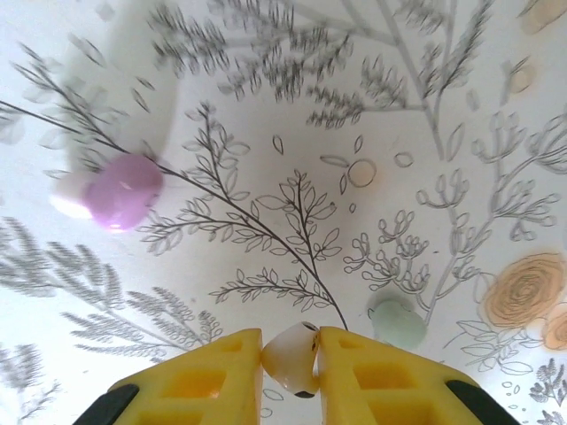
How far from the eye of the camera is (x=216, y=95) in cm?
9.0

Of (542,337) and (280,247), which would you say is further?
(542,337)

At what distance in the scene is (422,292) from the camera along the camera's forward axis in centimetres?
13.3

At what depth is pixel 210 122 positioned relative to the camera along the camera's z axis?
0.093 metres

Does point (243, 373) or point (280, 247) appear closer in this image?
point (243, 373)

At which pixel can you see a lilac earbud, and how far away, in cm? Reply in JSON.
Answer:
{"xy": [124, 190], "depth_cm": 8.3}

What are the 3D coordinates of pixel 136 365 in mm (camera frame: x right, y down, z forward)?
(-54, 55, 124)

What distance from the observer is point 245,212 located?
0.347 ft

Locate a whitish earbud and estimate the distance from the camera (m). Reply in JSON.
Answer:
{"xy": [292, 356], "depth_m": 0.084}

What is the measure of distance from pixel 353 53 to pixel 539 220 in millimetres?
97

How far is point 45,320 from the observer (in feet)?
0.359

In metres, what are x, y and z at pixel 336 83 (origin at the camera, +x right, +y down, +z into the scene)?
(0.014, -0.035, 0.094)

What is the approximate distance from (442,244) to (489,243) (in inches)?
0.79

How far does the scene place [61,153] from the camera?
89mm

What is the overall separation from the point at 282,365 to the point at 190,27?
0.084m

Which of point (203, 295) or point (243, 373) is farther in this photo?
point (203, 295)

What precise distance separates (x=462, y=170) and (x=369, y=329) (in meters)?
0.070

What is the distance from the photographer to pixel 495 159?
113 mm

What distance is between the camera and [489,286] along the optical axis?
0.455 ft
